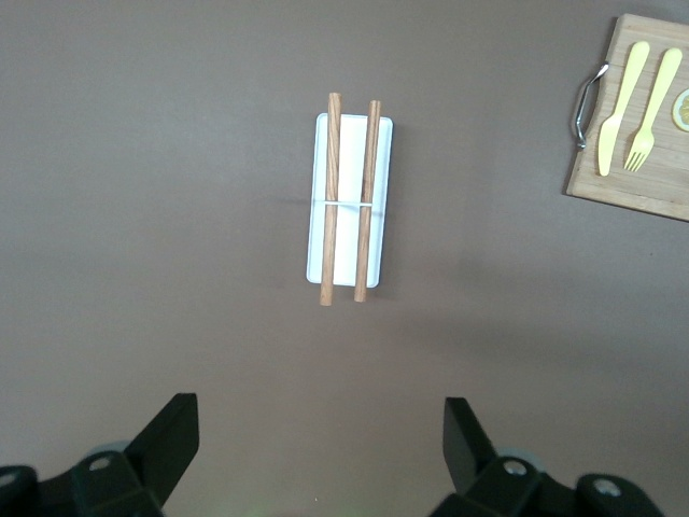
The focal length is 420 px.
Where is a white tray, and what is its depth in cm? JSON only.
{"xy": [352, 128], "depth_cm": 57.5}
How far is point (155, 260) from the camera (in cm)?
62.8
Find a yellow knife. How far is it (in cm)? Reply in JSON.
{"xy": [640, 49], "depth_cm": 54.4}
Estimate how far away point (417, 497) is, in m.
0.671
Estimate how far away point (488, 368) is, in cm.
63.4
